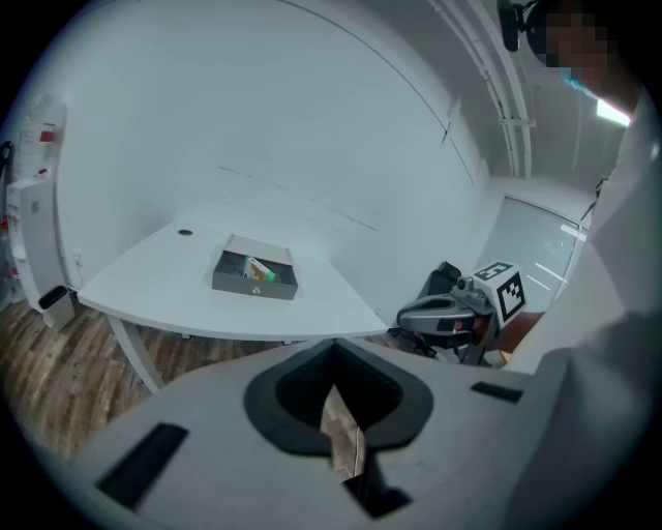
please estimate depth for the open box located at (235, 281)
34.9 cm or so.
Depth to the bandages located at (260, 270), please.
It's 40.5 cm away.
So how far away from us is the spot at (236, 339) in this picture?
Around 27.0 cm.
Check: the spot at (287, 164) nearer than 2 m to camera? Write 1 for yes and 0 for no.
1
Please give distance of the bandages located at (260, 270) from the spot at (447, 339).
I get 43.9 cm.
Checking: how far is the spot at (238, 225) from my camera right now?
Close to 68.9 cm.
